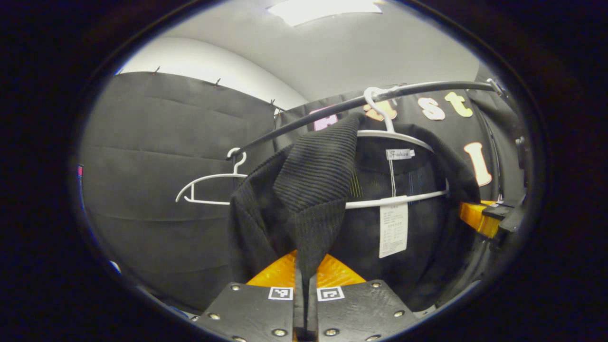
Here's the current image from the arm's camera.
Input: If you stretched a string from the spot at pixel [380, 109] straight to the spot at pixel [260, 162], how long would it be?
A: 0.574 m B: 1.082 m
Output: B
Input: What depth does the camera see the spot at pixel [380, 109] at?
A: 0.194 m B: 1.161 m C: 0.352 m D: 0.639 m
Output: A
Input: I need the depth offset of the spot at pixel [376, 212] relative to the spot at pixel [339, 267], please.
A: 0.093 m B: 0.211 m C: 0.140 m
Output: A
Input: Tell me how far into the scene the spot at pixel [413, 153] sits, measured from the camera.
A: 0.117 m B: 0.071 m C: 0.321 m D: 0.194 m
Output: D
Input: Find which of the spot at pixel [392, 71] and the spot at pixel [260, 162] lies farther from the camera.
A: the spot at pixel [392, 71] B: the spot at pixel [260, 162]
Output: A
Input: Say whether the spot at pixel [225, 254] is located less than 0.3 m from the camera that shot this.
A: Yes B: No
Output: B
